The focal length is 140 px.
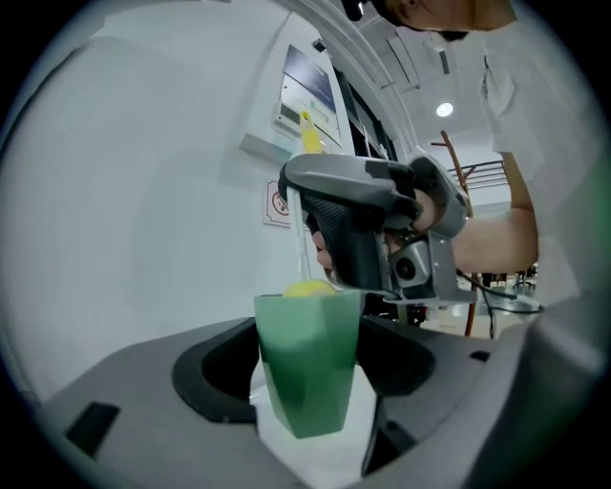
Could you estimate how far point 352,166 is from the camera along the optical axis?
0.089m

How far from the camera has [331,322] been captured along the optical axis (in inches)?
2.57

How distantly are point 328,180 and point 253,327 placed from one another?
0.102 m

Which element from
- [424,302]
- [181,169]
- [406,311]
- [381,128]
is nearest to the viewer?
[424,302]

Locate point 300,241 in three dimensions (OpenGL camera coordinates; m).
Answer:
(-0.005, 0.002, -0.098)

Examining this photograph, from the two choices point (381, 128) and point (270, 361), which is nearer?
point (270, 361)

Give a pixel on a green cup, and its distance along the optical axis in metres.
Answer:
[307, 359], 0.061 metres

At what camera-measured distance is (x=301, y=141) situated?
354mm

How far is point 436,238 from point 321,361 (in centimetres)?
11.2

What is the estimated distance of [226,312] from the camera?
9.29 inches

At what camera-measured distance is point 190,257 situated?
0.207m

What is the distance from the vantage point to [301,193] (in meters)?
0.102

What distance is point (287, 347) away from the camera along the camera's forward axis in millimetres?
64

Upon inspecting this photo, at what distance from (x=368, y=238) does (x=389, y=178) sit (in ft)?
0.182

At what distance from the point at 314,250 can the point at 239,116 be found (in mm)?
424

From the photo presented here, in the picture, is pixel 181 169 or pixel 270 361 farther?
pixel 181 169

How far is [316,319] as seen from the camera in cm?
6.2

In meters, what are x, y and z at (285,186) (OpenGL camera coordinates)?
(-0.016, 0.043, -0.102)
